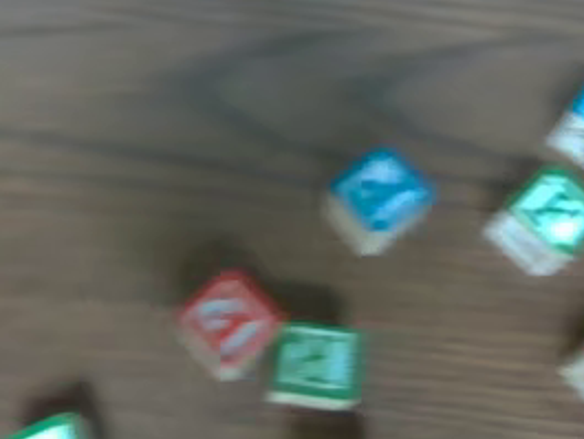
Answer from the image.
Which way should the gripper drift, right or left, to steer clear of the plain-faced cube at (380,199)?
left
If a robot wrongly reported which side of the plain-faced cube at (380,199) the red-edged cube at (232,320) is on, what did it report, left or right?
right
